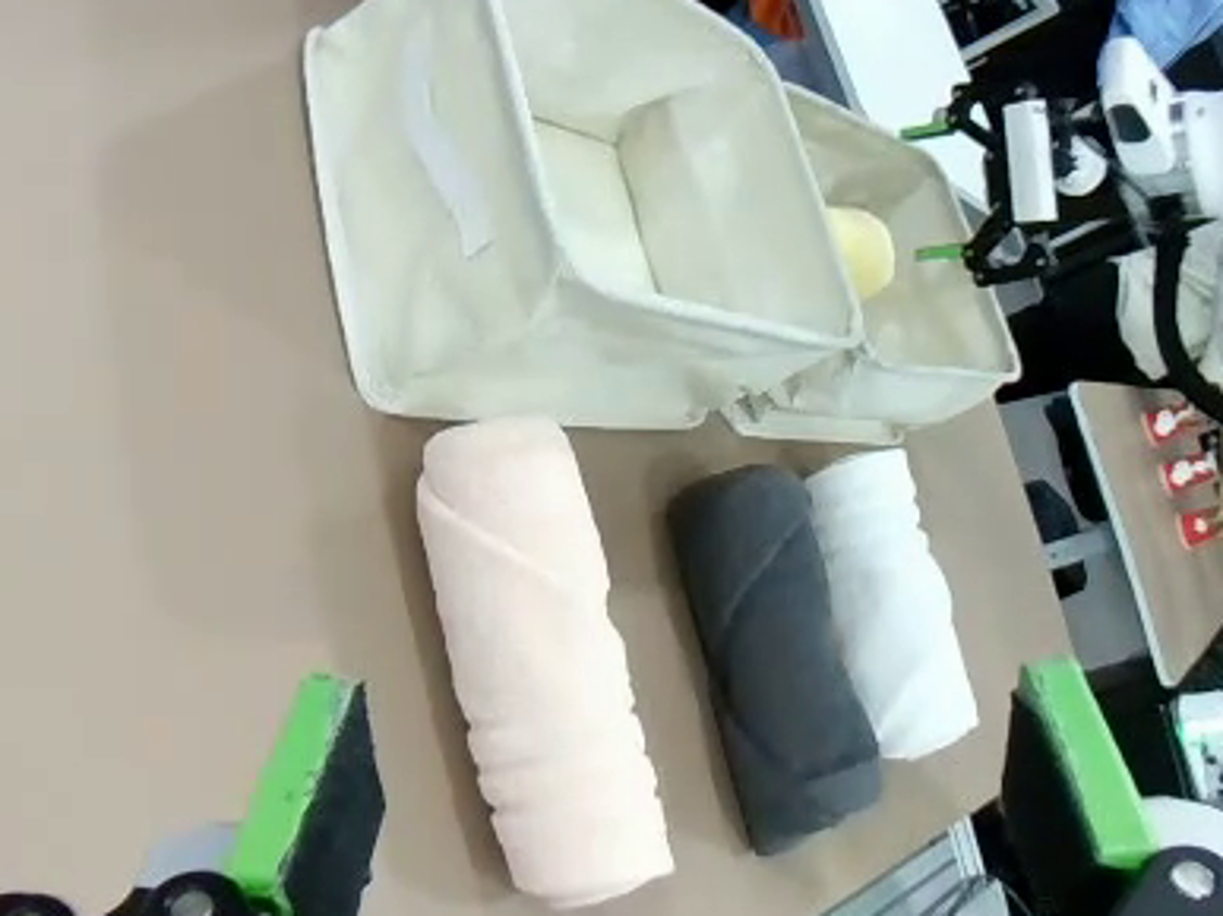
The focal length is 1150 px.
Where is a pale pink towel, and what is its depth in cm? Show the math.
Pixel: (507, 522)
Edges: (484, 424), (593, 901)
Apparent size = √((593 − 484)² + (901 − 424)²) = 489 px
Actual size ≈ 21.5 cm
Depth = focal length × actual size ÷ apparent size = 1150 × 21.5 ÷ 489 = 50.6 cm
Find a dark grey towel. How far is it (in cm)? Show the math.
Pixel: (794, 728)
Edges: (724, 476), (823, 829)
Apparent size = √((823 − 724)² + (829 − 476)²) = 367 px
Actual size ≈ 20.7 cm
Depth = focal length × actual size ÷ apparent size = 1150 × 20.7 ÷ 367 = 64.9 cm
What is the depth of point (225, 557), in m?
0.432
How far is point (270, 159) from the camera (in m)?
0.531
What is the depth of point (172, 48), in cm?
50.3
